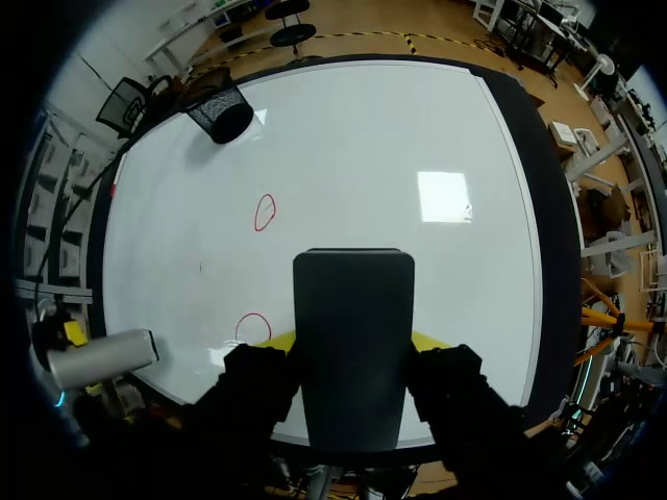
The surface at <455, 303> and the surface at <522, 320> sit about 11 cm from each other.
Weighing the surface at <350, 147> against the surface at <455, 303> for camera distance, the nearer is the surface at <455, 303>.
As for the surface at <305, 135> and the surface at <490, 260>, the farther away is the surface at <305, 135>.
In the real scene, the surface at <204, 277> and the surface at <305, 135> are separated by 23 cm, point to point.
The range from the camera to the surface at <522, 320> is 20 cm.
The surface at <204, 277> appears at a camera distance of 25 cm.
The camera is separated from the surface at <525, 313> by 20 cm.
